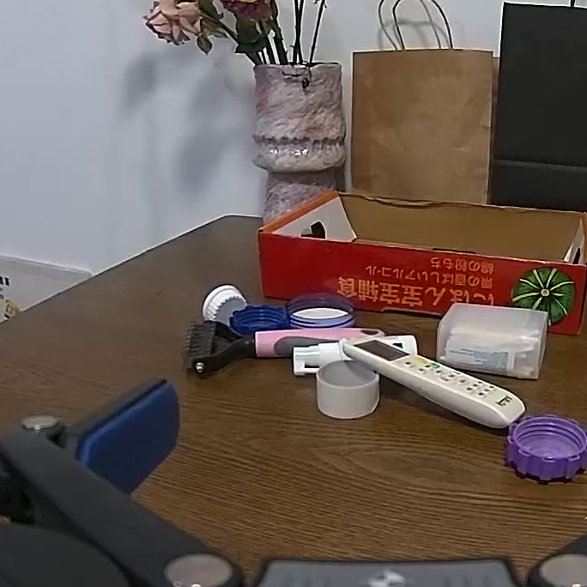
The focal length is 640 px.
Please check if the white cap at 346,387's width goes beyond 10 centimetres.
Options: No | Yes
No
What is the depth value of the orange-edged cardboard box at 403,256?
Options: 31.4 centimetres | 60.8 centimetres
60.8 centimetres
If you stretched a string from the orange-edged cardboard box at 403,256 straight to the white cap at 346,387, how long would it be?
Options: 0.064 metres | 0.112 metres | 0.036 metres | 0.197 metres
0.197 metres
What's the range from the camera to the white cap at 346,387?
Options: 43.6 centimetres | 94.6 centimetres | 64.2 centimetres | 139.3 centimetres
43.6 centimetres
